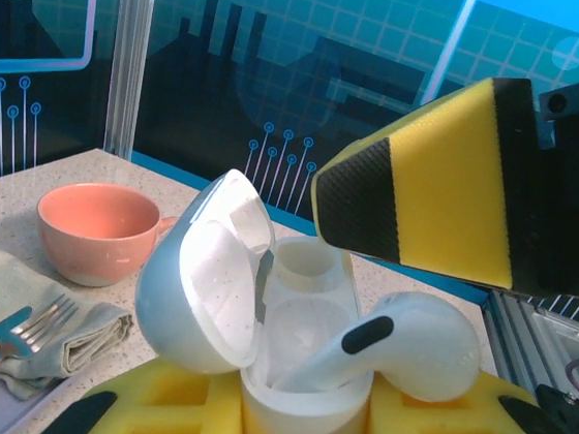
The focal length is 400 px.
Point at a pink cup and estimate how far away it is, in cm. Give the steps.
Location: (100, 229)
Endpoints: (60, 273), (125, 187)
Size in the image = √((125 - 60)² + (273 - 187)²) = 108 px
Real size ≈ 11.5 cm
Distance = focal length · real size / size in the image = 400 · 11.5 / 108 = 42.6 cm
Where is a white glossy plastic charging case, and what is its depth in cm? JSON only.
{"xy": [207, 316], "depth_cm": 6.8}
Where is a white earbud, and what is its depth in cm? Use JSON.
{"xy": [416, 338], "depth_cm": 6.6}
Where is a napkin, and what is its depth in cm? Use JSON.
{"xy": [4, 285], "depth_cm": 35.7}
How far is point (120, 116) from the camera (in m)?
0.72
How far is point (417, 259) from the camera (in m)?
0.09
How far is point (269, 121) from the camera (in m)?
0.69
